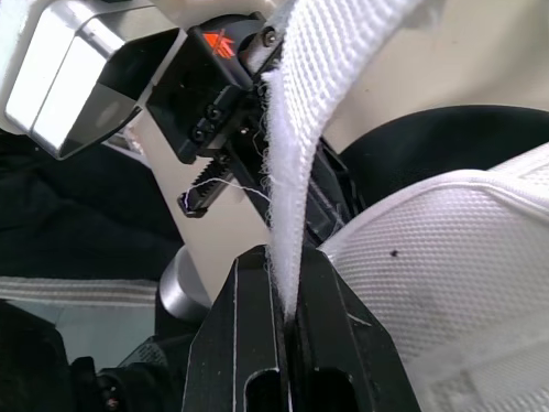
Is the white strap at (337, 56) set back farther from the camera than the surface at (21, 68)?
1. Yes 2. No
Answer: 2.
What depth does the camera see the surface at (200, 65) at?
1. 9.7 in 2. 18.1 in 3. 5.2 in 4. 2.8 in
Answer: 3.
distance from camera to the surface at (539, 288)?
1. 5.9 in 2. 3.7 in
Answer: 2.
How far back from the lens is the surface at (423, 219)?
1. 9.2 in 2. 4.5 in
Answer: 2.
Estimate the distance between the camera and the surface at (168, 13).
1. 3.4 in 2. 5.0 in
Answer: 2.
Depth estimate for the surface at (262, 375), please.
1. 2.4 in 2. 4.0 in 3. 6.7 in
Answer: 1.
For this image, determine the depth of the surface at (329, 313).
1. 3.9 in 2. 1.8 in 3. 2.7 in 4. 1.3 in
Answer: 3.
